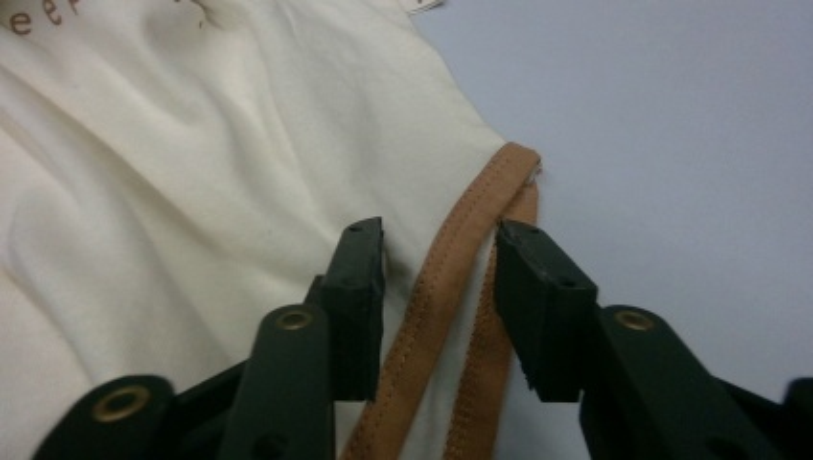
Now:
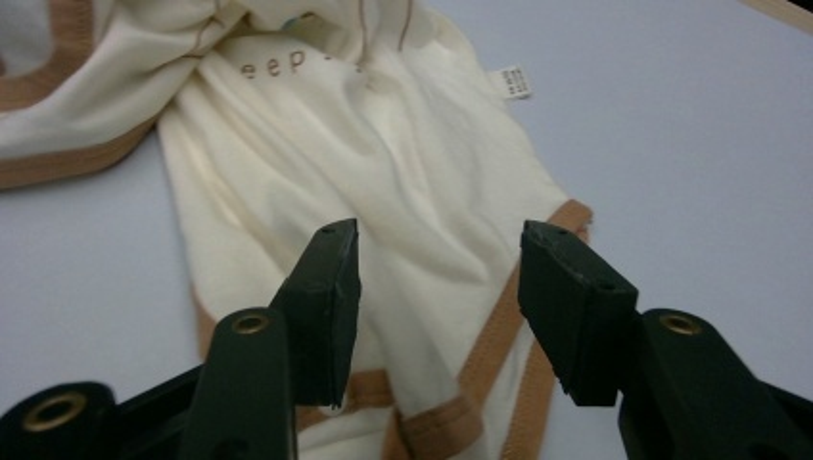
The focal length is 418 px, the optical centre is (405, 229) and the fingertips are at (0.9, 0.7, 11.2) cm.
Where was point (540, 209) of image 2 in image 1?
[466, 164]
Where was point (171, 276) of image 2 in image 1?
out of view
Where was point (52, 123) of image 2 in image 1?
out of view
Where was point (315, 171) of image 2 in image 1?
[107, 161]
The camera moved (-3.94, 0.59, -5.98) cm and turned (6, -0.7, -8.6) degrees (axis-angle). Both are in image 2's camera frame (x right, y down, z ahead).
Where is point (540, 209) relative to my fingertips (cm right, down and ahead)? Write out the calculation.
In image 1: (466, 164)
Lens distortion: small
With the camera's turn undone = (466, 164) rotated by (-6, 0.7, 8.6) degrees = (476, 218)
Disparity in x = 476 - 540 = -64 px
Pixels from centre = 476 - 405 = 71 px
Depth = (focal length × move right - pixels from centre × move ahead) / disparity = (418 × (-3.94) - 71 × (-5.98)) / (-64) = (-1646.92 - (-424.58)) / (-64) = -1222.34 / (-64) = 19.1 cm
Right of the camera = (x - centre x) × depth / focal length = (540 - 405) × 19.1 / 418 = 6.2 cm
Down from the camera = (y - centre y) × depth / focal length = (209 - 229) × 19.1 / 418 = -0.9 cm
From the fingertips = (right, down, depth) - fingertips = (6.2, -0.9, 19.1) - (0.9, 0.7, 11.2) = (5.3, -1.6, 7.9) cm
If I closed now, would that point be between the fingertips? no
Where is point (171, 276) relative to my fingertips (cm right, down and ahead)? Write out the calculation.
In image 1: out of view, so can't triangulate
Depth ≈ 15.8 cm
Right of the camera = (x - centre x) × depth / focal length = (171 - 405) × 15.8 / 418 = -8.8 cm
Down from the camera = (y - centre y) × depth / focal length = (276 - 229) × 15.8 / 418 = 1.8 cm
From the fingertips = (right, down, depth) - fingertips = (-8.8, 1.8, 15.8) - (0.9, 0.7, 11.2) = (-9.7, 1.1, 4.6) cm
If I closed now, would that point be between the fingertips? no
